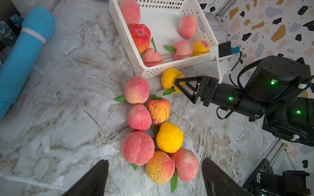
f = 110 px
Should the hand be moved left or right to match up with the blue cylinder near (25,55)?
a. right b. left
b
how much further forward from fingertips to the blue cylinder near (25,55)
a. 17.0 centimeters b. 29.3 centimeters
a
